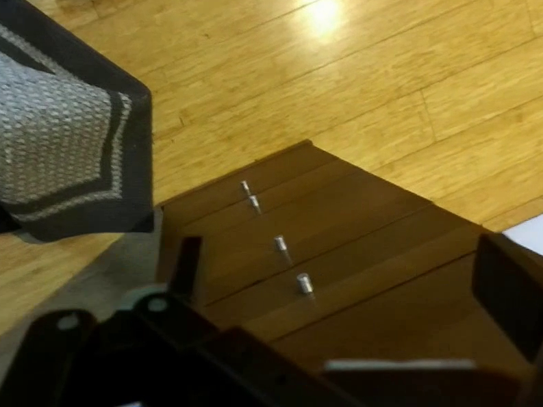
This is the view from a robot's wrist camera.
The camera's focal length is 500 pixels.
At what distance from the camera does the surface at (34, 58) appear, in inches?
39.6

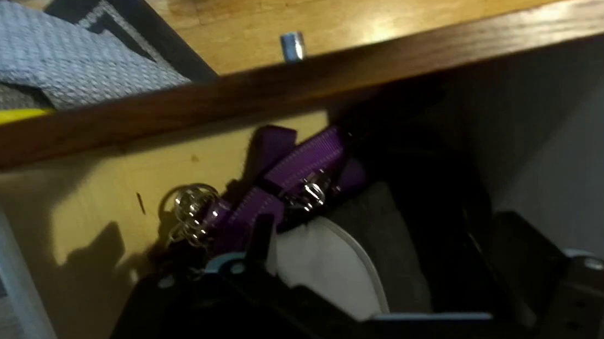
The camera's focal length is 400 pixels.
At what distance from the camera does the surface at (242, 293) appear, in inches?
4.1

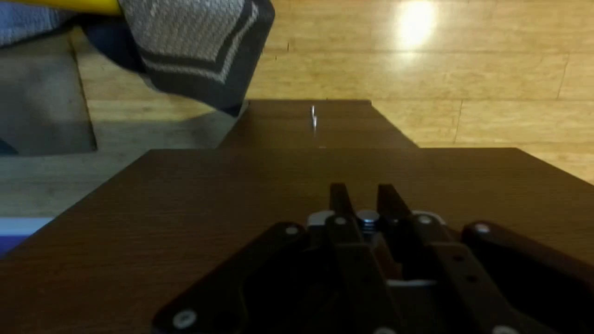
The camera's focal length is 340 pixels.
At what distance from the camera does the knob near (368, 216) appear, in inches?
6.3

